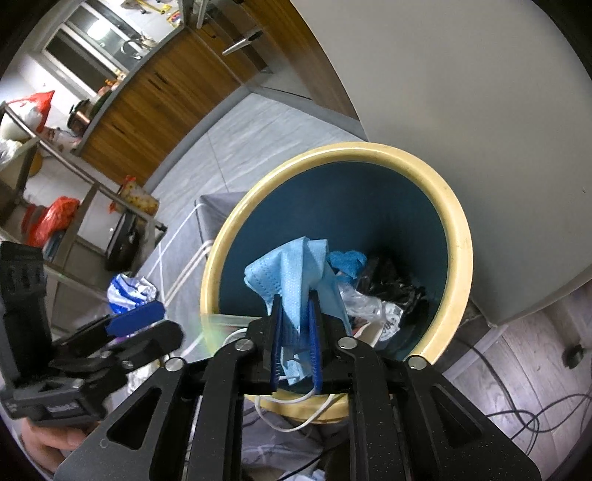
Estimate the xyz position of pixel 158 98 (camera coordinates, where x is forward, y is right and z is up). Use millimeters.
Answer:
(1107, -948, 1003)

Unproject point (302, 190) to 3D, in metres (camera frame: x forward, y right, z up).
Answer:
(0.274, 0.008, 0.066)

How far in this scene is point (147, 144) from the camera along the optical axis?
1.286 metres

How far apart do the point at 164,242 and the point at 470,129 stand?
0.530 meters

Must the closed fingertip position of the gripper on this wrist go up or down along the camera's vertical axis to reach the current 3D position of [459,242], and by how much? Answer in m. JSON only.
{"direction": "up", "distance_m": 0.038}

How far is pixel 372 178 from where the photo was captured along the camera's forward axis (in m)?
0.226

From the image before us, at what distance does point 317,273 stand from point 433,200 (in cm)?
11.1

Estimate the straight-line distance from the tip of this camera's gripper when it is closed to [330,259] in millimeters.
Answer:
225

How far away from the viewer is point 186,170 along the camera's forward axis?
1.264m

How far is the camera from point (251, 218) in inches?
10.77

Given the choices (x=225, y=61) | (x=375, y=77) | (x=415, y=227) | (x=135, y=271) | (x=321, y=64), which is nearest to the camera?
(x=375, y=77)

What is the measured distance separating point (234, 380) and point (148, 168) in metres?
1.859

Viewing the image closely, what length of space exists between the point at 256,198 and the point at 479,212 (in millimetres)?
247

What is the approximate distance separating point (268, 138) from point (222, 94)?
0.872 meters

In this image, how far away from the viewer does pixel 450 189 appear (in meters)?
0.138

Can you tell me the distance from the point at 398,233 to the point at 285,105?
3.179 feet

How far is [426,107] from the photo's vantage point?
0.442ft

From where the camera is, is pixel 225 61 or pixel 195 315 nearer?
pixel 195 315

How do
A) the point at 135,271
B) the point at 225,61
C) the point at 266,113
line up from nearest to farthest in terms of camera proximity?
the point at 135,271 → the point at 266,113 → the point at 225,61

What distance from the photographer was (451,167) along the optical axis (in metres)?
0.164

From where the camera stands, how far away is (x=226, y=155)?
1024 millimetres

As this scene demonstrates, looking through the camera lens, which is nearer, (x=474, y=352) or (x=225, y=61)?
(x=474, y=352)

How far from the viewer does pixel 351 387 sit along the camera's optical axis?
63 mm

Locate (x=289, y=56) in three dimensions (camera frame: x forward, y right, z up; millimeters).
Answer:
(452, -18, 502)

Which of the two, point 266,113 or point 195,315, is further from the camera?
point 266,113

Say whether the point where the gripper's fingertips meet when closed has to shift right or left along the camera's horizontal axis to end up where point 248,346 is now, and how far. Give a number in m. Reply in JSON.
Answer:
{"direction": "left", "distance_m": 0.018}

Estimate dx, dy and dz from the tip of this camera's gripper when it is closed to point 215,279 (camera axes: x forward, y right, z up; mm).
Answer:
(112, -91, -2)
